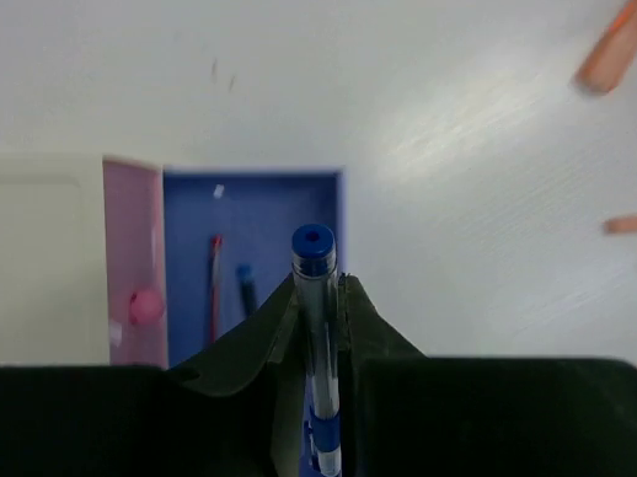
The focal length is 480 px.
- Estimate depth: the spot at (x=44, y=314).
Options: 1.4in | 8.7in | 4.8in | 2.6in
- 8.7in
- Could you estimate how far the spot at (x=73, y=135) is from the camera?
Options: 14.6in | 8.9in
- 14.6in
- I need to know which is nearer the camera, the spot at (x=233, y=31) or the spot at (x=111, y=160).
Options: the spot at (x=111, y=160) | the spot at (x=233, y=31)
- the spot at (x=111, y=160)
- Calculate the distance from the spot at (x=44, y=314) to the spot at (x=233, y=31).
Options: 13.6in | 9.6in | 6.8in | 4.8in
- 9.6in
